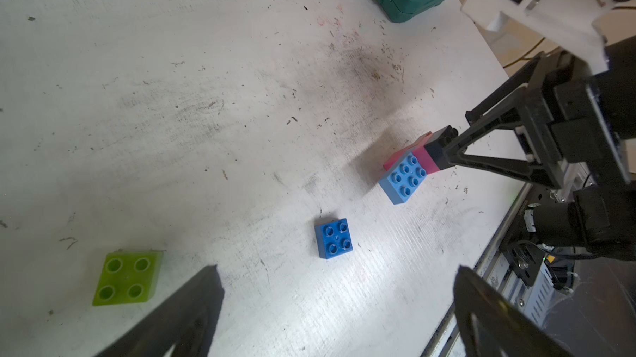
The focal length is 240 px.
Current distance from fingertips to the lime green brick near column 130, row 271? approximately 172mm
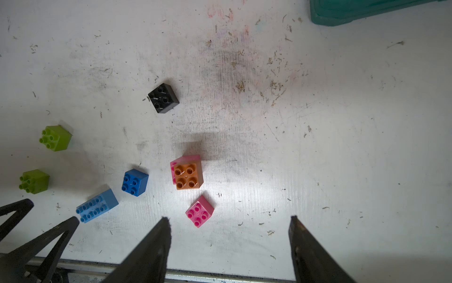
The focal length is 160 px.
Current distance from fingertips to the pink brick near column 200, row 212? approximately 175mm
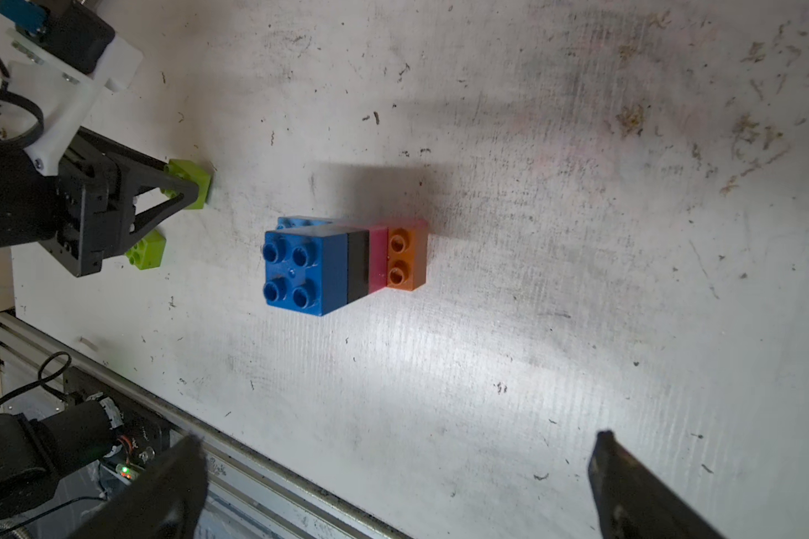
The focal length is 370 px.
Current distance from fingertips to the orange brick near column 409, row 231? approximately 119mm
